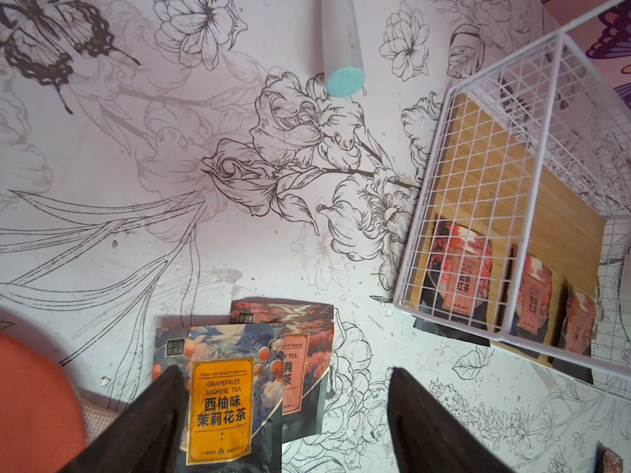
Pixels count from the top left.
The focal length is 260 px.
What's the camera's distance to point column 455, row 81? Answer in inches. Roughly 10.5in.
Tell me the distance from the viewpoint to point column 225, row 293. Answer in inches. About 6.6in.
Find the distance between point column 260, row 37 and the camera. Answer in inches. Point column 260, row 37 sits about 7.0in away.
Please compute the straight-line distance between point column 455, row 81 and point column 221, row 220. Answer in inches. Best guess: 10.0in.
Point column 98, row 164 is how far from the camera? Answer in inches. It's roughly 5.3in from the lens.
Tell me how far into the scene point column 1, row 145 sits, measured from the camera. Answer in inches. Looks like 4.5in.
